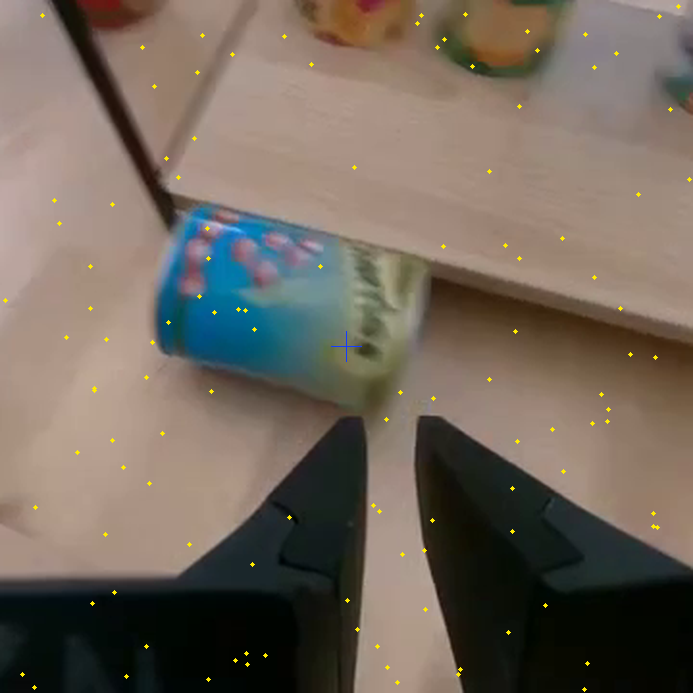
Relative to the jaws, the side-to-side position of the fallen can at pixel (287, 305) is 3.0 cm to the left.
